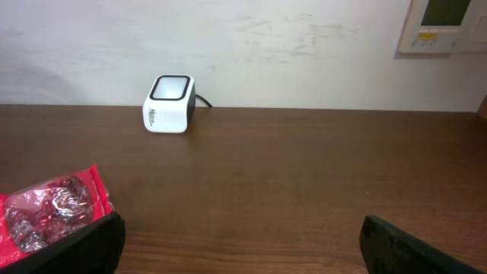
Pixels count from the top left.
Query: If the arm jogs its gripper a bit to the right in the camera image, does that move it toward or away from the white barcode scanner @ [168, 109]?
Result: Away from.
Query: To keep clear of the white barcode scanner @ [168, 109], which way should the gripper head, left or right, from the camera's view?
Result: Right.
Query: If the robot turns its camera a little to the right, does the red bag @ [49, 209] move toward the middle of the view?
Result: No.
